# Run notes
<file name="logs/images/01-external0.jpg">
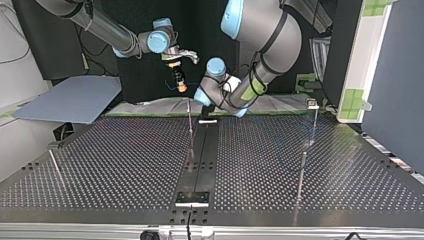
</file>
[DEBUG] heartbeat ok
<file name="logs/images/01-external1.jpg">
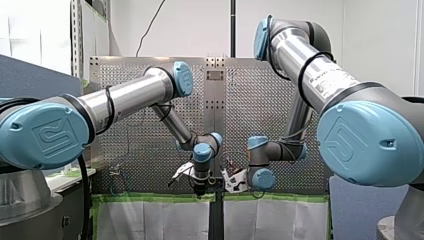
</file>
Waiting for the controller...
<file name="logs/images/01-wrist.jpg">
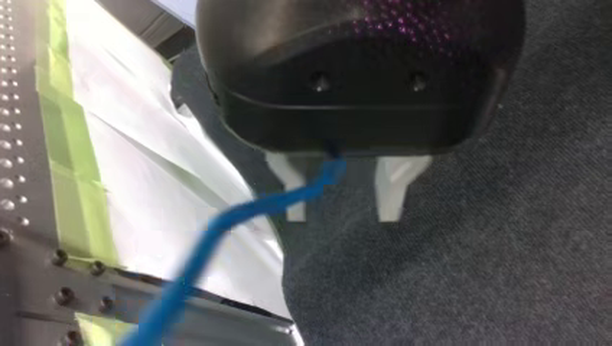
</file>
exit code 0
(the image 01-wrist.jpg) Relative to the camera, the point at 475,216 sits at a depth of 52 centimetres.
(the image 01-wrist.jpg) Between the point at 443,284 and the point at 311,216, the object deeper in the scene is the point at 311,216.
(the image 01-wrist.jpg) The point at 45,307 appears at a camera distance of 25 centimetres.
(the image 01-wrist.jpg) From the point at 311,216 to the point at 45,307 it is 49 centimetres.
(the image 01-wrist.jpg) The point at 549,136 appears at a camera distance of 52 centimetres.
